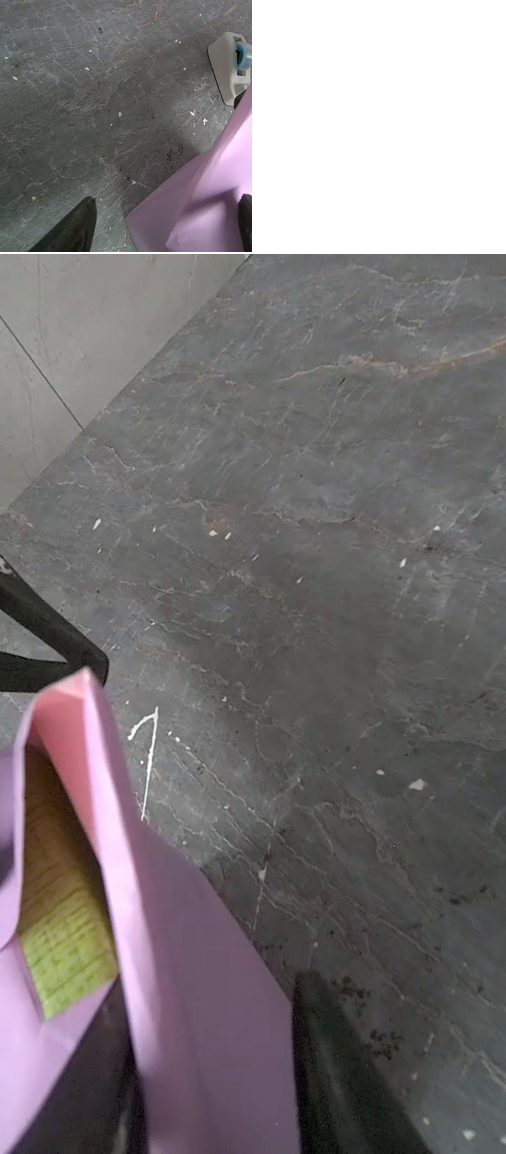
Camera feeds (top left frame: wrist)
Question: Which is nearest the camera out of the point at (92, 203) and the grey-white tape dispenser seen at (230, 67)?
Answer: The point at (92, 203)

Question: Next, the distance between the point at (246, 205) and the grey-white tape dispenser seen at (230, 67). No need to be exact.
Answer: Approximately 249 mm

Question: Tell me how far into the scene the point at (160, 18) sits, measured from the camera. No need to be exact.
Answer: Approximately 297 mm

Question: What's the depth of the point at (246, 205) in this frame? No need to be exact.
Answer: Approximately 78 mm

